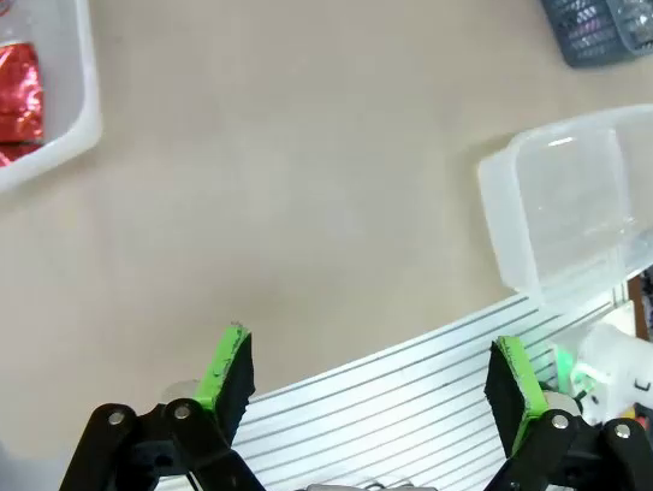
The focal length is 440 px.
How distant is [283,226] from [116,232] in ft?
0.604

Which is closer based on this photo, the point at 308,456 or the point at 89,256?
the point at 89,256

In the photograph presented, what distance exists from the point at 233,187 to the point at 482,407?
57.6cm

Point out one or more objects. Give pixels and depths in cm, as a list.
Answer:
- red can (13, 102): 37.7 cm
- basket (509, 217): 45.0 cm

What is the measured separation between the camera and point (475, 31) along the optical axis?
0.504m

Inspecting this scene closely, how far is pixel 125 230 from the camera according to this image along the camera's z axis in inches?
17.16

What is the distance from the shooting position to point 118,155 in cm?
42.9

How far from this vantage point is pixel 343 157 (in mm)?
480

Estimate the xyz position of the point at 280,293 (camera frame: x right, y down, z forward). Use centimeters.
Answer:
(-5.0, 5.2, 47.6)

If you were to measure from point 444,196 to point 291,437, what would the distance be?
1.402 ft

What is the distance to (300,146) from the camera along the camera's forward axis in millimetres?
469

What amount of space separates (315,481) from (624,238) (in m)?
0.631

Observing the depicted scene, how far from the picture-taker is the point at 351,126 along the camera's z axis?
479 mm

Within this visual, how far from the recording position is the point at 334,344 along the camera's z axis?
0.493m

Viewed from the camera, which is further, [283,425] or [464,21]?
[283,425]

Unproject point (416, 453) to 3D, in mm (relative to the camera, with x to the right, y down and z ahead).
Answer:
(153, 360, 686)

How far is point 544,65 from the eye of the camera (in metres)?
0.529

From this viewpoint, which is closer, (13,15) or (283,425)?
(13,15)
